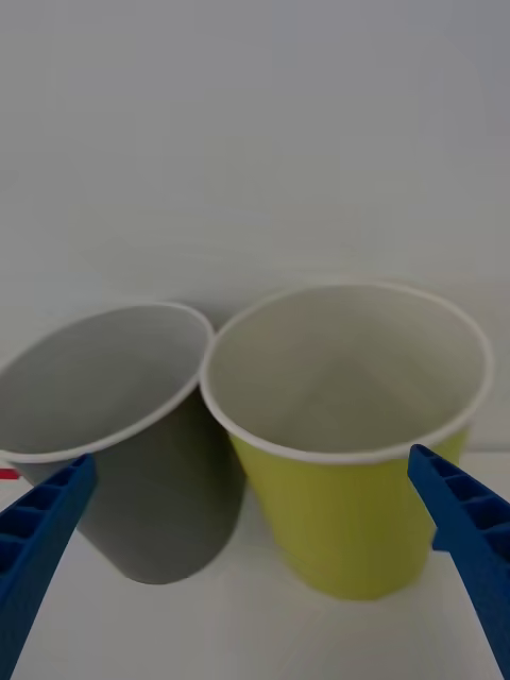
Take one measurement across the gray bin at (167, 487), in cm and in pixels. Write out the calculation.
Physical size ≈ 27.6 cm
Edge pixels: (91, 317), (147, 582)
Apparent size = √((147 − 91)² + (582 − 317)²) = 271 px
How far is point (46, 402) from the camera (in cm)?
41.4
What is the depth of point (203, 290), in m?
0.421
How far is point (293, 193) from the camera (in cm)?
35.3
